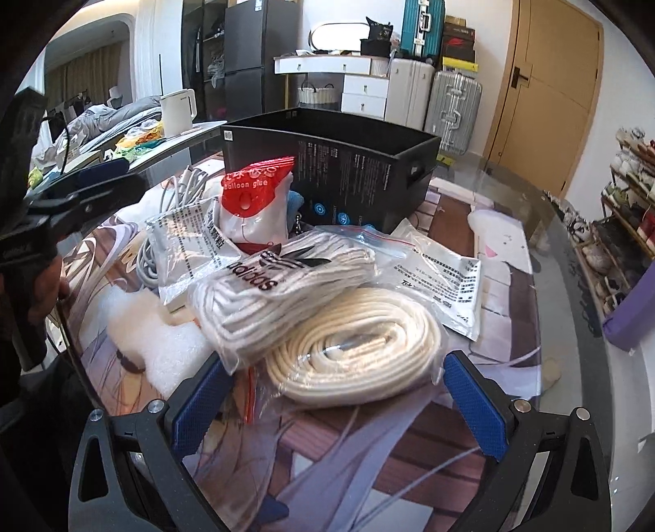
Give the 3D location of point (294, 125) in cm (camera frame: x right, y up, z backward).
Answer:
(-5.5, 19.2, -26.1)

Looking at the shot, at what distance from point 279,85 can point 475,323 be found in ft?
8.121

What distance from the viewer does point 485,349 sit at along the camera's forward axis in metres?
0.133

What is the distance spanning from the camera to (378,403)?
110 mm

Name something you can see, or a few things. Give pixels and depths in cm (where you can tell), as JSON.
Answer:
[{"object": "black box", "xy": [328, 172], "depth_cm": 15.9}, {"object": "cream rope coil", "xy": [356, 348]}]

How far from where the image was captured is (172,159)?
0.331m

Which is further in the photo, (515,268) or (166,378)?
(515,268)

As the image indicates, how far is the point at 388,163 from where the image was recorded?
133 millimetres

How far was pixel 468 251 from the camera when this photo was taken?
0.648 ft

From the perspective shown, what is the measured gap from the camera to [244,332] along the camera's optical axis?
0.093 m

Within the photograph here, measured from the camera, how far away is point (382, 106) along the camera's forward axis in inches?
59.06

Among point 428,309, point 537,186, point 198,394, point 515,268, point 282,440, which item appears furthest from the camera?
point 537,186

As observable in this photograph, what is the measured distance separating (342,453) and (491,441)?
6.3cm

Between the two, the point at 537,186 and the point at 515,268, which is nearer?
the point at 515,268

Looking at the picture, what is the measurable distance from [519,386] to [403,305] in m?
0.094

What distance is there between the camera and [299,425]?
10.0cm

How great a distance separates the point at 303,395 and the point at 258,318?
0.038 m

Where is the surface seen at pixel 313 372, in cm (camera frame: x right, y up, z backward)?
(-1.1, -3.9, -10.4)
